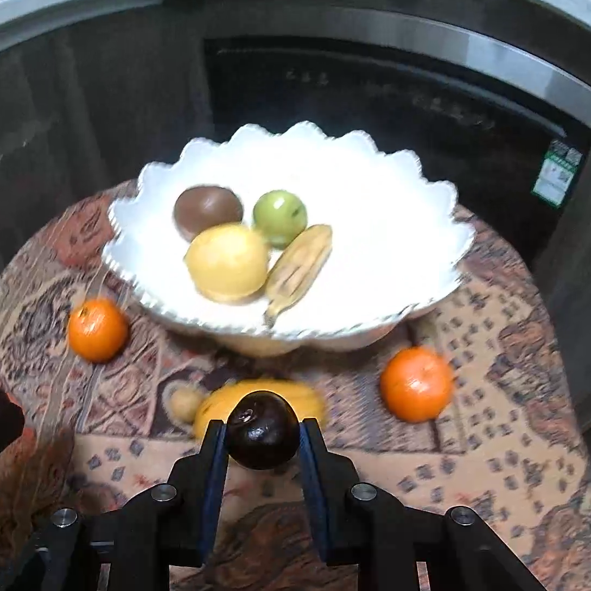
To place the white scalloped bowl located at (393, 207) at the lemon, the robot would have to move it horizontally to the left in the image.
To reach the brown fruit located at (208, 212), the white scalloped bowl located at (393, 207) would have to move horizontally in the image, toward the left.
Distance to the camera of the yellow mango, compared with the white scalloped bowl located at (393, 207): closer.
